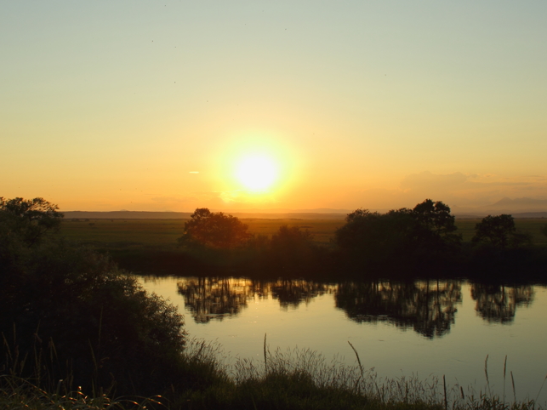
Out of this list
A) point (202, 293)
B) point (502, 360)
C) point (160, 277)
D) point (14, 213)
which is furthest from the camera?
point (160, 277)

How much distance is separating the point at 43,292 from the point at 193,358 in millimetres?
6022

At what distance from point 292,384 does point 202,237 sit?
148 ft

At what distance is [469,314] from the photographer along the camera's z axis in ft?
106

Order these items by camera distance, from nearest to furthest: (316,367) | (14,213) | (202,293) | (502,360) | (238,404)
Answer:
(238,404), (316,367), (502,360), (14,213), (202,293)

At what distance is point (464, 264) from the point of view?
49.5 meters

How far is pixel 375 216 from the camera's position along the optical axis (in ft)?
173

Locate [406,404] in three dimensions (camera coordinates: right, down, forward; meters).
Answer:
(2.84, 4.28, 12.55)

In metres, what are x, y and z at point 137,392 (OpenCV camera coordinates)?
(-3.67, 5.05, 15.51)

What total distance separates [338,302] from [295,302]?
272cm

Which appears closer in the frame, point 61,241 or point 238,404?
point 238,404

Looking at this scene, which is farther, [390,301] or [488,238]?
[488,238]

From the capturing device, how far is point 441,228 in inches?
2023

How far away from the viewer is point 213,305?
35198 millimetres

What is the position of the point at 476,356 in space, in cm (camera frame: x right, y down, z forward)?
(791, 591, 2276)

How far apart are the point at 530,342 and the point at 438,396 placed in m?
11.0

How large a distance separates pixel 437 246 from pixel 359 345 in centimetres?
2795

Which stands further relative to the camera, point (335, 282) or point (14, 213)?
point (335, 282)

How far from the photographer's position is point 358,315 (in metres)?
31.9

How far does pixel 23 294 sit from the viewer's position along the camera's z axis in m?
19.8

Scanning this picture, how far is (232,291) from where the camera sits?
4164cm

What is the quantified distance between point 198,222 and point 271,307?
26.9 metres

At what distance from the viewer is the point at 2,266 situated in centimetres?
2153
